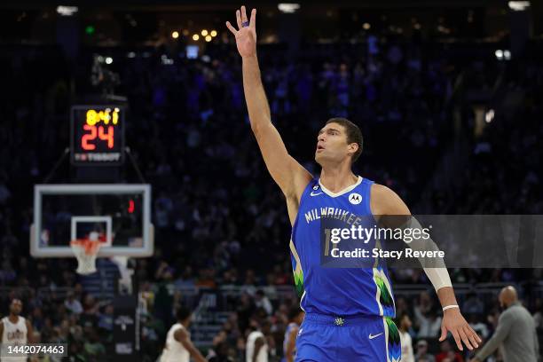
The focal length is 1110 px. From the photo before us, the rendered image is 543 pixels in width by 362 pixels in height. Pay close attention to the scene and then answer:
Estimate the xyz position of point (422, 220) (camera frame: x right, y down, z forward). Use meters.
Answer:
(1.02, 0.27, 7.50)

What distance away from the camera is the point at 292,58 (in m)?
33.4

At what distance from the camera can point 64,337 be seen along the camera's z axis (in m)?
17.9

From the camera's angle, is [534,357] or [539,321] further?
[539,321]

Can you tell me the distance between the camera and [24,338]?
15430 mm

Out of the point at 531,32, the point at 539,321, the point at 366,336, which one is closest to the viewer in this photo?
the point at 366,336

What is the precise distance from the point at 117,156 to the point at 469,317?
710cm

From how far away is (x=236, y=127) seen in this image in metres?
30.0

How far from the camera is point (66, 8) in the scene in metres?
33.2

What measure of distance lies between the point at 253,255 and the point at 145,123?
6.26 metres

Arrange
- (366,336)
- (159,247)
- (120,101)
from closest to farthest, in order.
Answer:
(366,336) < (120,101) < (159,247)

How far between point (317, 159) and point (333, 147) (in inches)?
4.7

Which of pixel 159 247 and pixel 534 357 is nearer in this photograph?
pixel 534 357

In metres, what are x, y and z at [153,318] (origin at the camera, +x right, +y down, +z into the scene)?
(-2.04, 2.38, 19.22)

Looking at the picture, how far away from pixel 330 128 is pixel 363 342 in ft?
4.26

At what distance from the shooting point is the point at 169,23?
3794cm

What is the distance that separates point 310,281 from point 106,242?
35.1ft

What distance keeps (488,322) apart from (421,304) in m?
1.23

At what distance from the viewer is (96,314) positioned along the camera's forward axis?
1991 cm

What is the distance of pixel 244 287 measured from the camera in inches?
844

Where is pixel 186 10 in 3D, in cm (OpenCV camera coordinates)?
(-280, -565, 3666)

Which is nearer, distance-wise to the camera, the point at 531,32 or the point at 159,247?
the point at 159,247

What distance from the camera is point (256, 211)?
27531 mm
